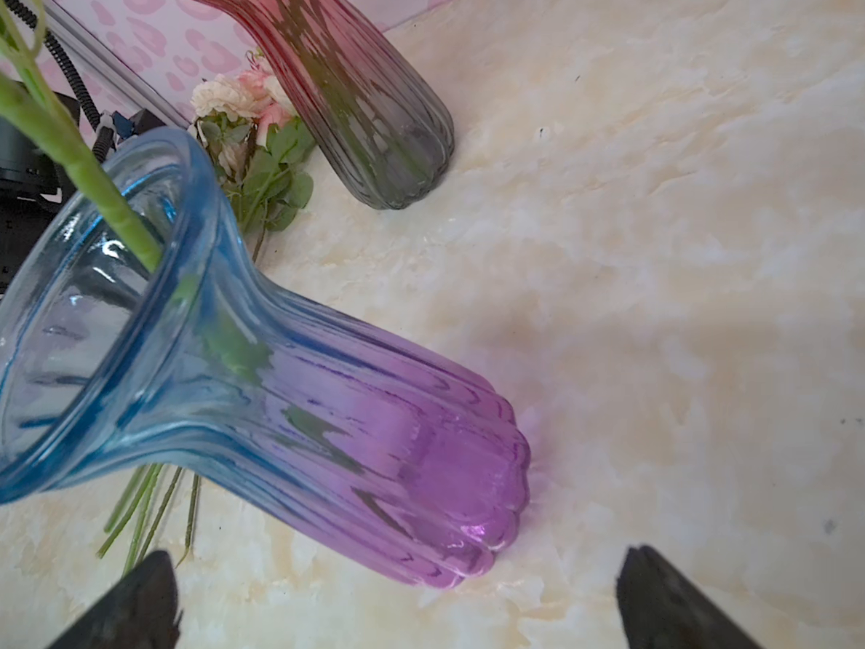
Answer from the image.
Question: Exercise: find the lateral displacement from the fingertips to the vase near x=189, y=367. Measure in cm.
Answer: 4.5cm left

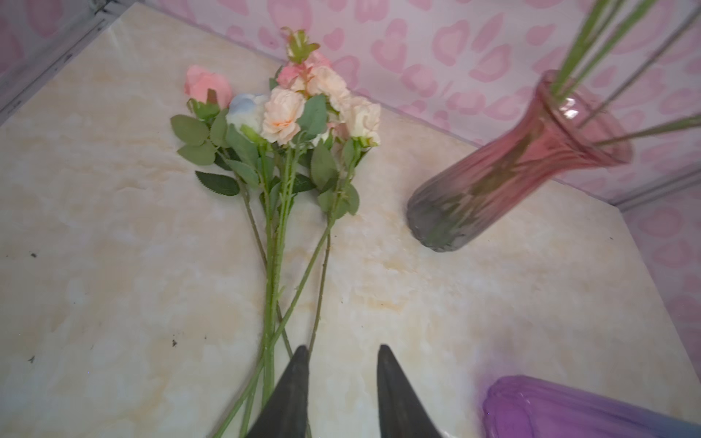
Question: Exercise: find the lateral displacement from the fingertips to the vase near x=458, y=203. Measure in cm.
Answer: 14.8cm right

